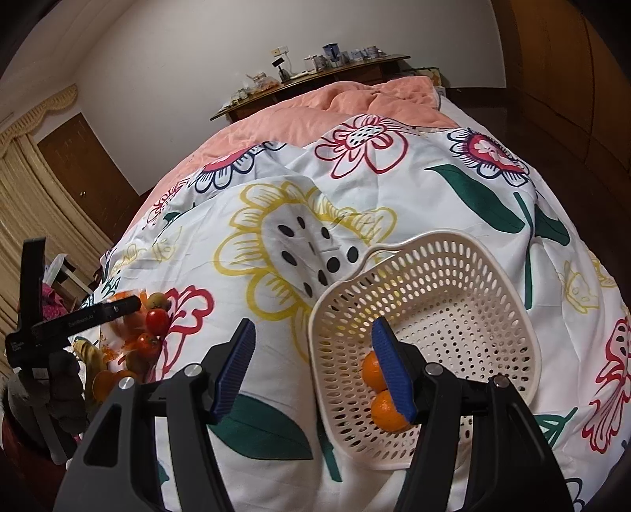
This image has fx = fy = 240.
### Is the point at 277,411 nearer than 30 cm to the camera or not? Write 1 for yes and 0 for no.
1

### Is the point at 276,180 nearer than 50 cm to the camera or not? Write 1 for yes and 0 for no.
1

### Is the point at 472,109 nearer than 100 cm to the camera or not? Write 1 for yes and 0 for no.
0

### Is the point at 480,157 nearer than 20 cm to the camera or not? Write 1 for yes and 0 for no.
0

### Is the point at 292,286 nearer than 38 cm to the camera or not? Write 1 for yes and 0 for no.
1

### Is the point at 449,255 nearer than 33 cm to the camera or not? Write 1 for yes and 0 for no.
1

